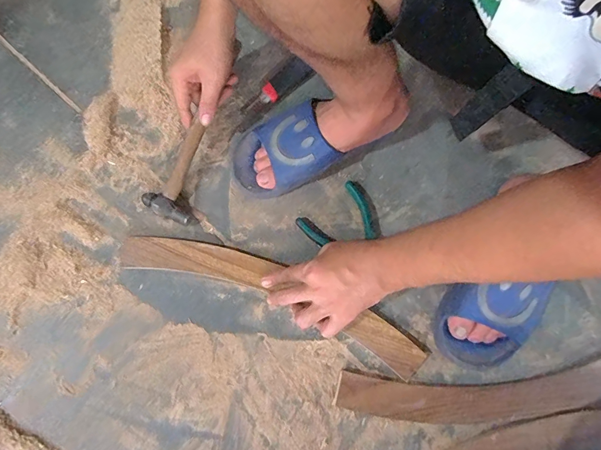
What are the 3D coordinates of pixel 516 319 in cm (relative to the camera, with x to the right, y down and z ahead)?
(27.5, 12.1, 50.1)

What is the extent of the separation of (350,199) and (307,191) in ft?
0.220

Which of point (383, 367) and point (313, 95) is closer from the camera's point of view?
point (383, 367)

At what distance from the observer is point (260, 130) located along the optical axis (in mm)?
563

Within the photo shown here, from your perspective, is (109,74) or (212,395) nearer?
(212,395)

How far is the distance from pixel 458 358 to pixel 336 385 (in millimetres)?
169

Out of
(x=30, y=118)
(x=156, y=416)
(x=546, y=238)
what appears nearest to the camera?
(x=546, y=238)

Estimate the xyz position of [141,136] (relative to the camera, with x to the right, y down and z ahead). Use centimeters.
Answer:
(-25.4, -14.1, 57.6)

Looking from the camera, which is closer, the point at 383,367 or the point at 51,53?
the point at 383,367

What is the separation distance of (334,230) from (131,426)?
38.6 centimetres

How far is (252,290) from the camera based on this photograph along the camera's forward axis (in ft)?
1.740

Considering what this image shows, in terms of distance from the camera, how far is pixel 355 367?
0.518 m

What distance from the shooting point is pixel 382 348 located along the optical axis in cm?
51.5

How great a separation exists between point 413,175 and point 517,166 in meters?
0.163

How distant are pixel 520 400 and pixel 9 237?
0.747m

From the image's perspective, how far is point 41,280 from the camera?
50.8 centimetres

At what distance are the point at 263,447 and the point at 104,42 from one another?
2.232ft

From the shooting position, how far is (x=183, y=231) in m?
0.540

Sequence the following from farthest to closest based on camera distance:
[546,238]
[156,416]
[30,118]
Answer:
[30,118]
[156,416]
[546,238]

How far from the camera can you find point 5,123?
563 mm

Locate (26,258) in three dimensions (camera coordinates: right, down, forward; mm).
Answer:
(-397, 48, 509)

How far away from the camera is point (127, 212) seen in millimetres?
545

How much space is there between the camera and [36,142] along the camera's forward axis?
0.557 meters
